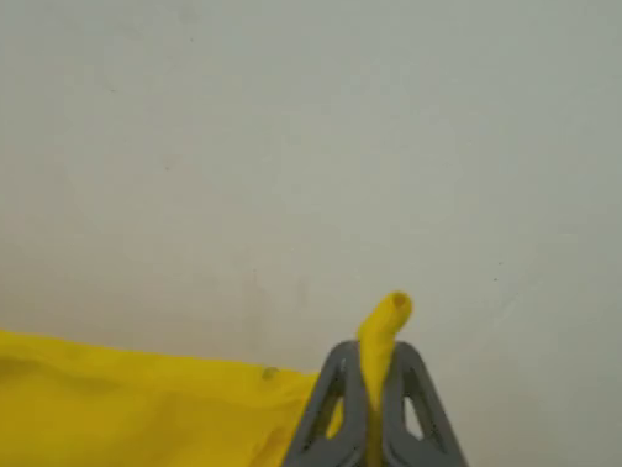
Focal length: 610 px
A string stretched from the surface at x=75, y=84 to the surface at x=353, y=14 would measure 8.4 centimeters.
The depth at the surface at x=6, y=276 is 19.0 centimeters.
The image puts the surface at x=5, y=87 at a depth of 19.1 centimeters.
